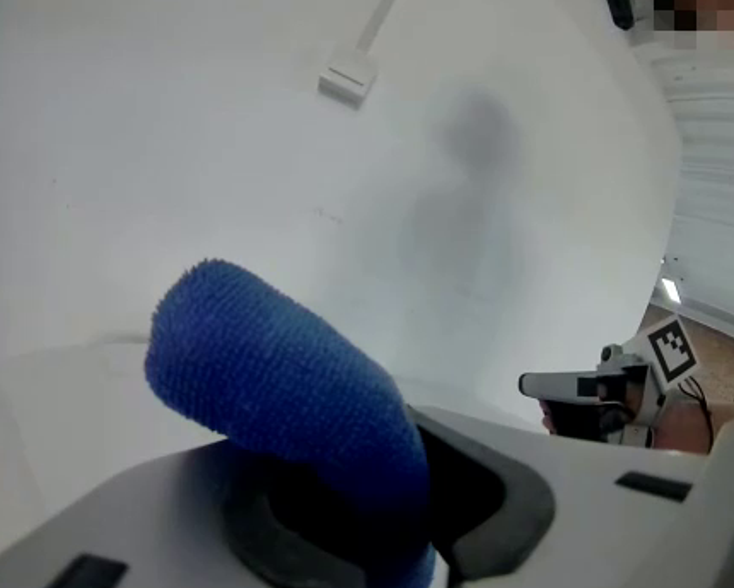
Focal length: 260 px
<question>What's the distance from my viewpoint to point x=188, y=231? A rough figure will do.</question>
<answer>~41 cm</answer>
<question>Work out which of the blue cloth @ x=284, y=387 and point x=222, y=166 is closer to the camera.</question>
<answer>the blue cloth @ x=284, y=387</answer>
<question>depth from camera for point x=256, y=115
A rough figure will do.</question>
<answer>~38 cm</answer>
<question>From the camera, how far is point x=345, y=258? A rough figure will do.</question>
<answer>~51 cm</answer>
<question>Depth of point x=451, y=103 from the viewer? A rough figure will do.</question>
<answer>~47 cm</answer>
